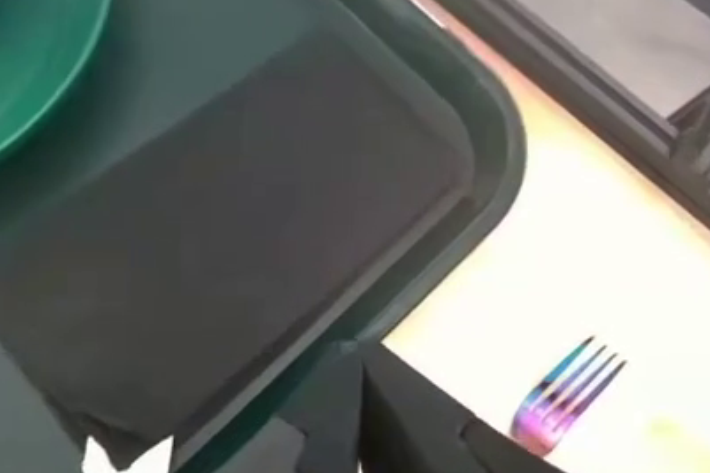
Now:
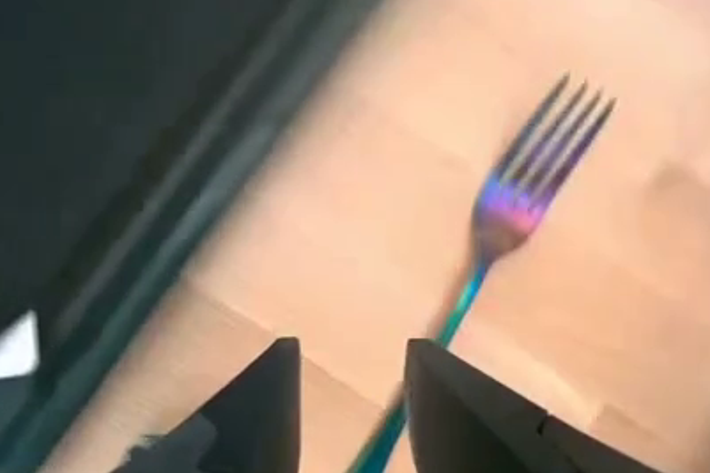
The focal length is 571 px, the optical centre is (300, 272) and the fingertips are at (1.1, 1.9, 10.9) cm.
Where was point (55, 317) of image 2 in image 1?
[183, 443]
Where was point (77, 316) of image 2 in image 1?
[195, 446]
